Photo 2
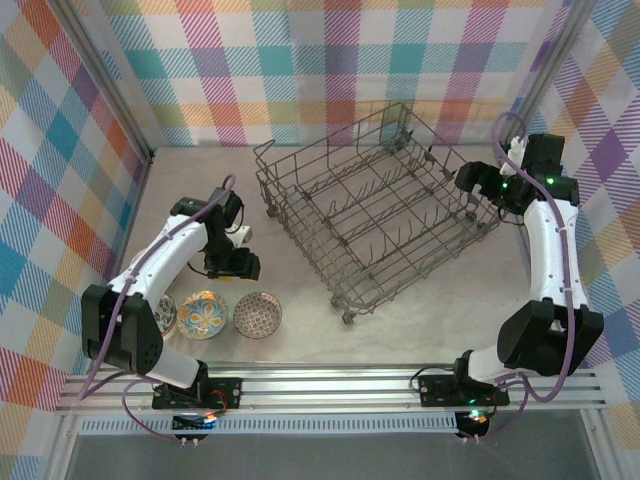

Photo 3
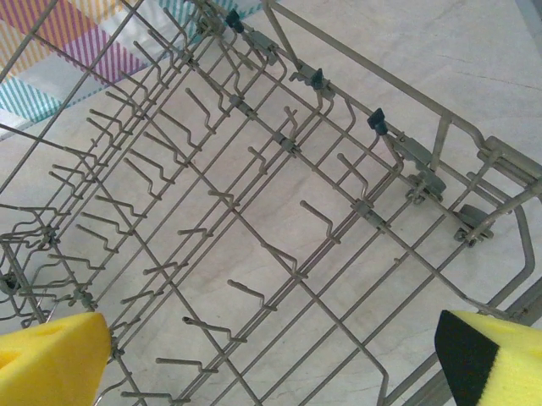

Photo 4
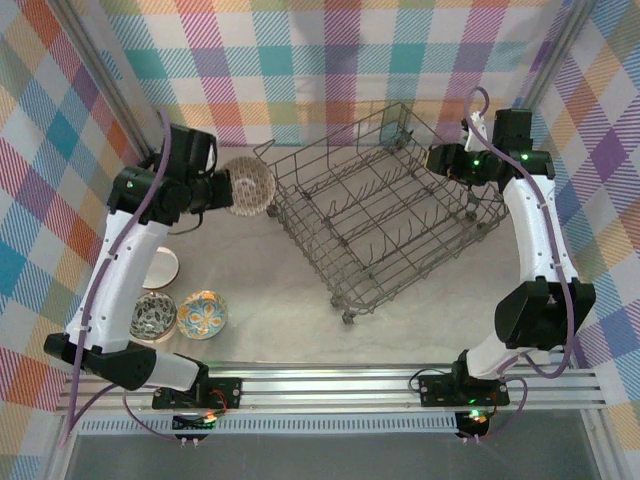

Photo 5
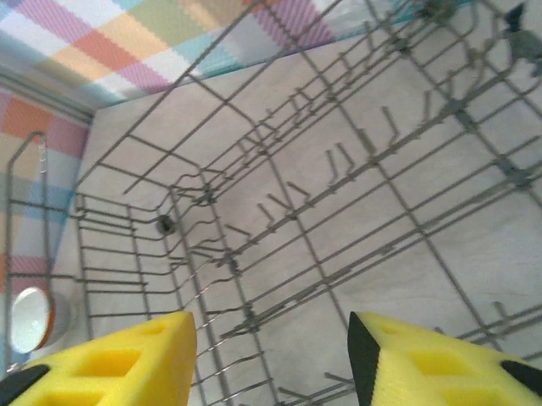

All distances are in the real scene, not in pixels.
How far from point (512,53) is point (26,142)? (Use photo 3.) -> 71.8 centimeters
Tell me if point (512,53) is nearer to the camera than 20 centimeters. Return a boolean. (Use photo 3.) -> false
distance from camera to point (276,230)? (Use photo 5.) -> 44.8 centimeters
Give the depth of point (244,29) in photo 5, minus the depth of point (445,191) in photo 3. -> 19.0 centimeters
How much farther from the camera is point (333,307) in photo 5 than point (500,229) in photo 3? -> 9.2 centimeters
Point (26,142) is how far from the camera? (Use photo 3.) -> 59.0 centimeters
